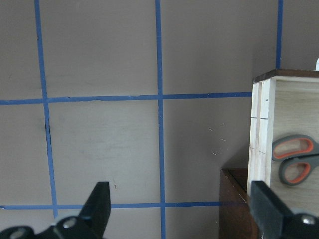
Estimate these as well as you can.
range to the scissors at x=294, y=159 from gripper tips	0.296 meters
